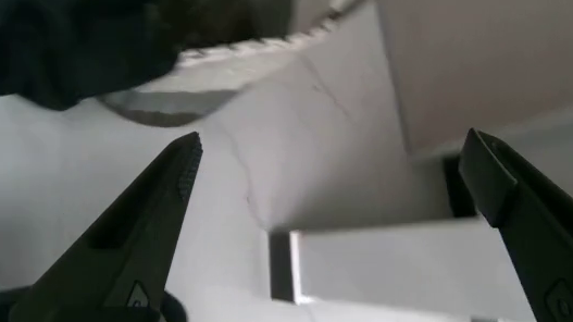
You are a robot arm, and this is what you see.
How much distance separates the camera from the spot at pixel column 394, row 139? Reply in plain English. Answer: 1171 mm or so.
What is the depth value of the spot at pixel column 525, row 147? Reply in plain English. Answer: Depth: 1018 mm.
How far away from the viewer does the spot at pixel column 272, row 184 sit? Reply in plain English. Answer: The depth is 883 mm.
What's the distance to the spot at pixel column 302, row 176 from the camera position? Reply in plain English. Answer: It's 938 mm away.
Tell me how far into the scene the spot at pixel column 281, row 11 sits, measured from the camera. Reply in plain English. Answer: I'd say 688 mm.
Depth reading at the spot at pixel column 368, row 152? Reply in plain English. Answer: 1094 mm or so.
What's the distance to the spot at pixel column 488, row 123 from the camera position? Reply in plain English. Answer: I'd estimate 1007 mm.
